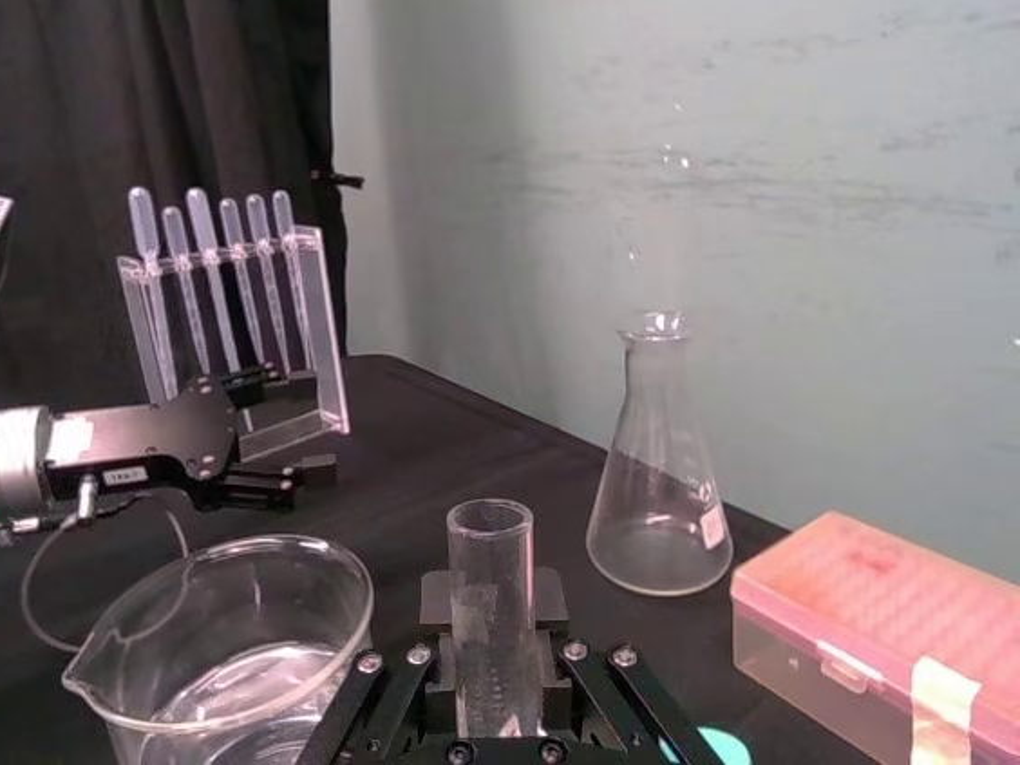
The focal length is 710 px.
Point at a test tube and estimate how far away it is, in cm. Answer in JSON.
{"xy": [503, 666], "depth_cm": 14.6}
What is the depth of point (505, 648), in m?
0.146
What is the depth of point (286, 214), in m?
0.615
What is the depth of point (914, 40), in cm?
55.4
